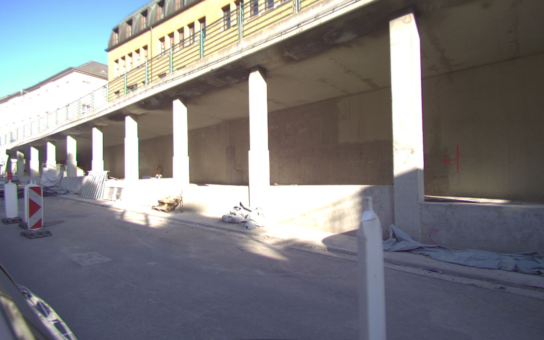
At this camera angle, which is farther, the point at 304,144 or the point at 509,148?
the point at 304,144

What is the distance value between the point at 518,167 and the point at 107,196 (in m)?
16.8

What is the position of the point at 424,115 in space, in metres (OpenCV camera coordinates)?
(5.35, -1.78, 9.63)

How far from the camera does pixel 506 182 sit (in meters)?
8.23

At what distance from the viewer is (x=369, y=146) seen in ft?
35.6

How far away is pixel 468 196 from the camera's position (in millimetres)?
8812

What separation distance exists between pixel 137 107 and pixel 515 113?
544 inches

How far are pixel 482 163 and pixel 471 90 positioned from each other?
2225 millimetres

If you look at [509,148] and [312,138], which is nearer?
[509,148]

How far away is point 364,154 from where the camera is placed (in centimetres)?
1095

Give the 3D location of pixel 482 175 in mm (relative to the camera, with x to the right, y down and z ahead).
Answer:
(6537, 187, 8597)

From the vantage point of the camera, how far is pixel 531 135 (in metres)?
7.90

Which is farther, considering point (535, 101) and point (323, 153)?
point (323, 153)

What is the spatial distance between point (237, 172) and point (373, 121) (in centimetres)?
766

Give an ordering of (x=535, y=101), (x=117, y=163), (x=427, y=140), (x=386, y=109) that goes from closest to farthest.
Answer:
(x=535, y=101) → (x=427, y=140) → (x=386, y=109) → (x=117, y=163)

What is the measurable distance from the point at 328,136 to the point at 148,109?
26.6ft

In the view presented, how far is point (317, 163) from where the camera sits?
12371 millimetres

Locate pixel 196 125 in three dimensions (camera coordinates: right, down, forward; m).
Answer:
(-4.25, -2.53, 16.92)

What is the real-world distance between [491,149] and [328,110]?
5.72 metres

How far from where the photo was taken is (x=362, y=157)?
11.0m

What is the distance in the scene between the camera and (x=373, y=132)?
35.3ft

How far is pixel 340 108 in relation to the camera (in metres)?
11.7

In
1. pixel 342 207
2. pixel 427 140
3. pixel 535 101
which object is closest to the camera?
pixel 342 207
